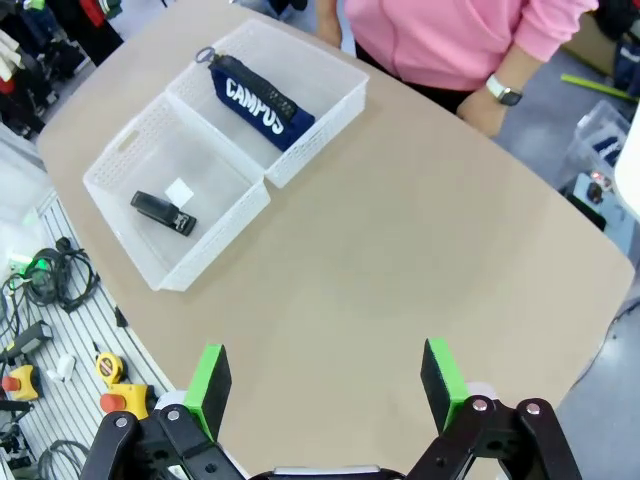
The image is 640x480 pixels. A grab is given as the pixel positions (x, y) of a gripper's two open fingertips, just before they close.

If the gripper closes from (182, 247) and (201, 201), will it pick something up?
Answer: No

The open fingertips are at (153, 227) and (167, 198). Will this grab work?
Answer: Yes

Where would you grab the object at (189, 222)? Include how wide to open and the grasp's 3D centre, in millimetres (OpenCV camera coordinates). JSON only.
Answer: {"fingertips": [[154, 227], [170, 199]], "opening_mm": 52, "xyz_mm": [-252, -54, 544]}

